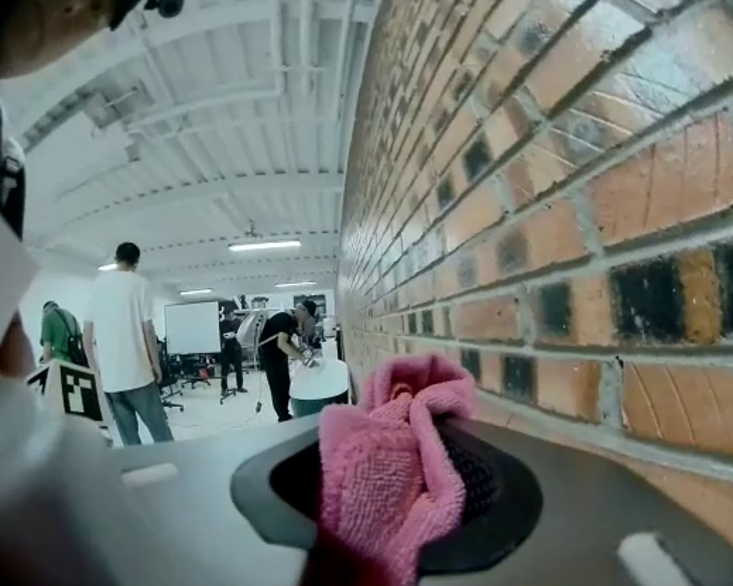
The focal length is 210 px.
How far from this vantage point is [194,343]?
331.3cm

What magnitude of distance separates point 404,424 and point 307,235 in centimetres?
401.0

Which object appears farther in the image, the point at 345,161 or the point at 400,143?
the point at 345,161

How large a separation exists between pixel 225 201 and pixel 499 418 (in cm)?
342.6

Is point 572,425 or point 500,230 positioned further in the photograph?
point 500,230

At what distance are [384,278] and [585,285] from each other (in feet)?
1.838

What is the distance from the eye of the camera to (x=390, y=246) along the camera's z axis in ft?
1.873

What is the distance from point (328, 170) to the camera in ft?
7.561

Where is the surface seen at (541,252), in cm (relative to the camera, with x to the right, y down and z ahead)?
(14.1, -3.6, 14.1)

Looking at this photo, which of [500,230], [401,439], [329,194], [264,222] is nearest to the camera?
[401,439]

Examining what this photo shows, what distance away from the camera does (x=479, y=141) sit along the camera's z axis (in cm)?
19.7

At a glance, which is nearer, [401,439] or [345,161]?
[401,439]

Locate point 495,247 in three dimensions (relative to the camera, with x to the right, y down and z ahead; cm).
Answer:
(13.2, -4.9, 19.6)

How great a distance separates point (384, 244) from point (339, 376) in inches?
75.85

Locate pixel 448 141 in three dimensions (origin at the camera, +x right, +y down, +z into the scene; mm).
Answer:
(111, -218, 258)

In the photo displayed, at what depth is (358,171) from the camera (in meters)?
1.112

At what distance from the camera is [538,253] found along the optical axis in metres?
0.144

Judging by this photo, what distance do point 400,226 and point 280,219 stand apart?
328.3cm

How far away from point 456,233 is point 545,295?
152 millimetres

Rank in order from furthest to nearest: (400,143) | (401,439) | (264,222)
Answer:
(264,222), (400,143), (401,439)

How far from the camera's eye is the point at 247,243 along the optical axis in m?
3.221

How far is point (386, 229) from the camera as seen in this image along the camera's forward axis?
0.605 meters

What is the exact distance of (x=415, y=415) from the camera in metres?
0.073
